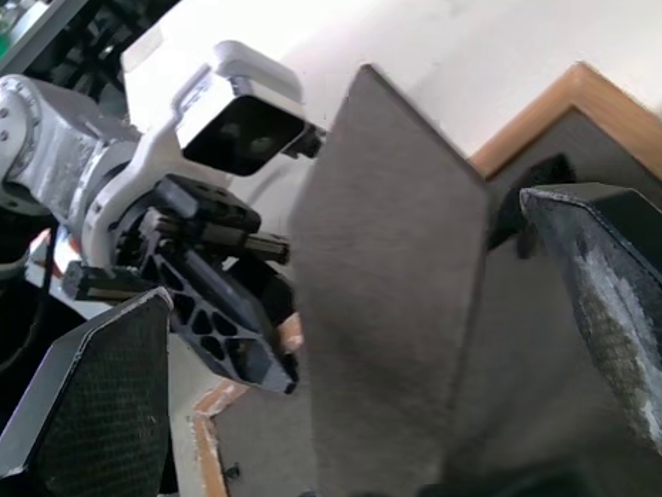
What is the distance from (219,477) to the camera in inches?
9.28

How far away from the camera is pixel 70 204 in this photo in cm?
25.0

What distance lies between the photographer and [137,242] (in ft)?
0.718

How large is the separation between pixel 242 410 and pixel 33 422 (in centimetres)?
19.0

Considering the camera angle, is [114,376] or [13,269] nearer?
[114,376]

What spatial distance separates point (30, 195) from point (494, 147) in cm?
23.5

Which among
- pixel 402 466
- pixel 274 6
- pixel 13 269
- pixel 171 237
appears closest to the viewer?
pixel 402 466

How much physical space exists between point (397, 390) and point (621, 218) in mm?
53

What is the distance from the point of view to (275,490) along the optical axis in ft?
0.721

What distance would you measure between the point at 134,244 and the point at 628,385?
186mm

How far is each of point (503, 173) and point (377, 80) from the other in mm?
137

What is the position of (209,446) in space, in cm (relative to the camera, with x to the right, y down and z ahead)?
(-5.3, 8.7, 24.5)

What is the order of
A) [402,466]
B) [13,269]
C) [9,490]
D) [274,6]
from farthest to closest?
[274,6]
[13,269]
[402,466]
[9,490]

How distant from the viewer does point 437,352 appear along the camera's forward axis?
0.106 meters

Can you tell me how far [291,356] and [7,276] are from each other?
0.244 m

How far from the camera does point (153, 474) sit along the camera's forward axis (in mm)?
84

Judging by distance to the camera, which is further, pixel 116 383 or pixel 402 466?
pixel 402 466

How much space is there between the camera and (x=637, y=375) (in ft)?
0.245

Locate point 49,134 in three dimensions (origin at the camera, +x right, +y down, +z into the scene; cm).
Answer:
(-13.6, -5.5, 26.0)

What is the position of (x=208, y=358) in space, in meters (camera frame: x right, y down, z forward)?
(-0.041, 0.036, 0.185)

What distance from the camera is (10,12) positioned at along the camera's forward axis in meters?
0.999

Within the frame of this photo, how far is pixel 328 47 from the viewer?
1.289 ft

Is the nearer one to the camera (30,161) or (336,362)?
(336,362)
